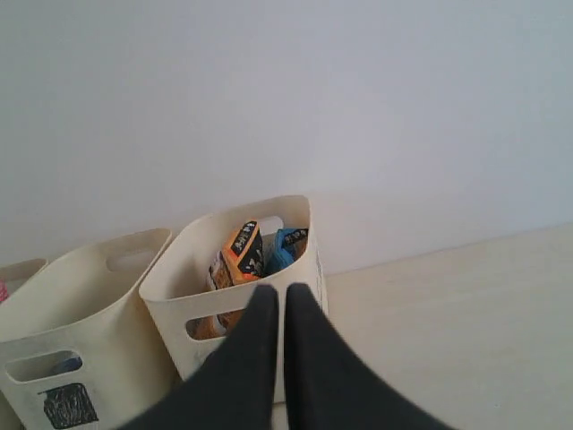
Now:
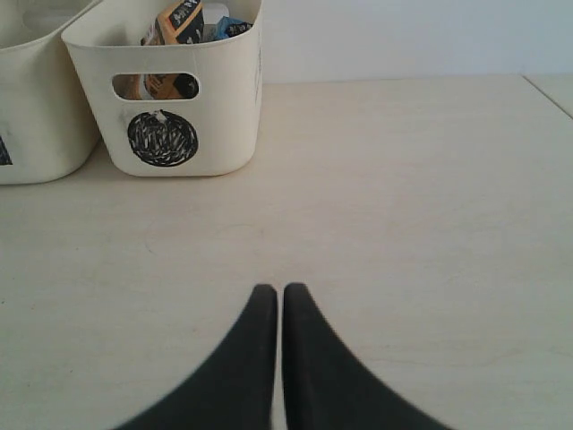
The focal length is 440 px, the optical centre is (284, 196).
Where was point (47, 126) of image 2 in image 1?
[129, 377]
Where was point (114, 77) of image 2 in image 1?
[187, 322]
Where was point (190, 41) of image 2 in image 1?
[252, 264]
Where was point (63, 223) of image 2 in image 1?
out of view
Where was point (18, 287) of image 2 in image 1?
out of view
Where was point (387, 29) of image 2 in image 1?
[435, 204]
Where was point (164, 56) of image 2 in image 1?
[230, 297]
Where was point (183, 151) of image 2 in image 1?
hidden
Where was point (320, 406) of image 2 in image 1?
on the gripper
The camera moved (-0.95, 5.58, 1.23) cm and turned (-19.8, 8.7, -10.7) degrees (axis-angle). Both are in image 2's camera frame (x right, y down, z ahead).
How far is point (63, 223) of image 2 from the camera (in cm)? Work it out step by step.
In image 1: out of view, so can't triangulate
Estimated depth ≈ 42.1 cm
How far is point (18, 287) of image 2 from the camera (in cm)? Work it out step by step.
In image 1: out of view, so can't triangulate
Estimated depth ≈ 35.8 cm
